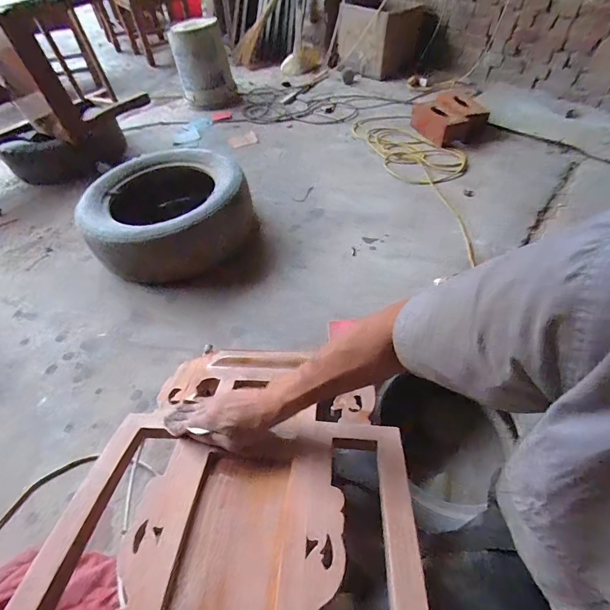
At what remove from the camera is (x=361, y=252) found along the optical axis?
1086mm

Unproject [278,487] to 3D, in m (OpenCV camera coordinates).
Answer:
(-0.034, 0.238, 0.464)

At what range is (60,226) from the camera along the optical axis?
4.310ft

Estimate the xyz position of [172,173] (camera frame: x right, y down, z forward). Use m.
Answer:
(-0.464, -0.460, 1.245)

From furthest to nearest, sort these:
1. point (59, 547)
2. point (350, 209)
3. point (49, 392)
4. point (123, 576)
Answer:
point (350, 209) → point (49, 392) → point (59, 547) → point (123, 576)

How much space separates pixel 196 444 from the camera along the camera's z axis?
51.7 cm

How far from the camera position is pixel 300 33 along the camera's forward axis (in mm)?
2019

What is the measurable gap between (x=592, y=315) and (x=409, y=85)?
186.1cm

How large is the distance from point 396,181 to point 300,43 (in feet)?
4.481

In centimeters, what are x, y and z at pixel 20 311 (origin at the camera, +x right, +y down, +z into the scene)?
(-83.6, 2.0, 104.6)

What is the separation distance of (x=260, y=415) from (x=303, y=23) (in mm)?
2248

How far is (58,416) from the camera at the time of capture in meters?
0.810

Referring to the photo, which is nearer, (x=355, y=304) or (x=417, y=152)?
(x=355, y=304)

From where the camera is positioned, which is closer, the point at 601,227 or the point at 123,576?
the point at 601,227

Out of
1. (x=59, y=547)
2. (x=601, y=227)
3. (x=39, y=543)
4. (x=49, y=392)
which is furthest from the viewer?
(x=49, y=392)

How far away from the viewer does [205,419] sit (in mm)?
494

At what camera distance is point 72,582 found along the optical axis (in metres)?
0.547

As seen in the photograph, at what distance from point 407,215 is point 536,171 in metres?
0.558

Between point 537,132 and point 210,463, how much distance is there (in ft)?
5.332

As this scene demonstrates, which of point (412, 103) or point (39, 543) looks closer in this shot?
point (39, 543)

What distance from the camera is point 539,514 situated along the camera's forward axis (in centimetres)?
23.8

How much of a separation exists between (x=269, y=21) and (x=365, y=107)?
1.015 meters

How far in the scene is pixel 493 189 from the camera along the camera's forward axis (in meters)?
1.231
